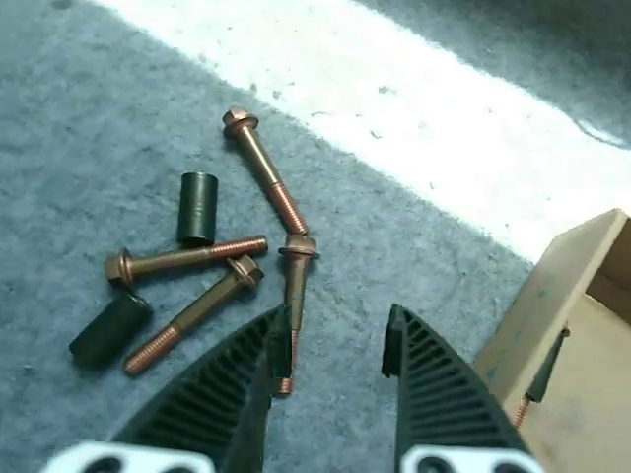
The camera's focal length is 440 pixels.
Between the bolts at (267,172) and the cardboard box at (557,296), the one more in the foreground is the cardboard box.
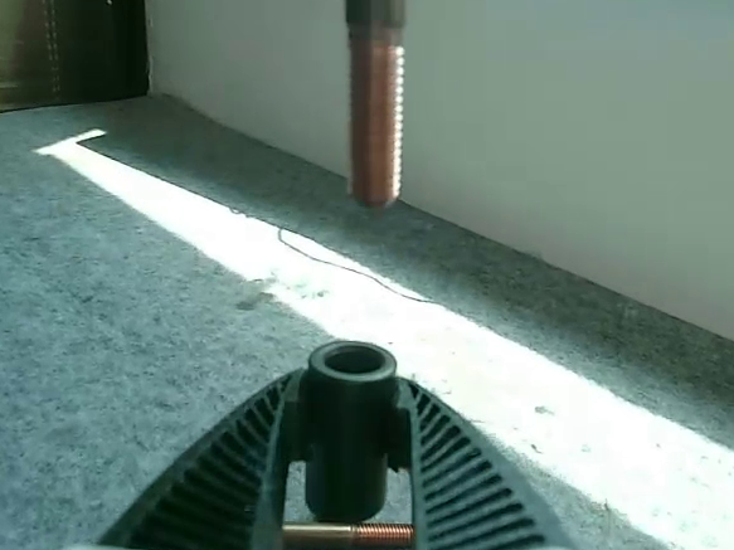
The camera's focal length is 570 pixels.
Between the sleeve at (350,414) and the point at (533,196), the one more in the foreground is the sleeve at (350,414).
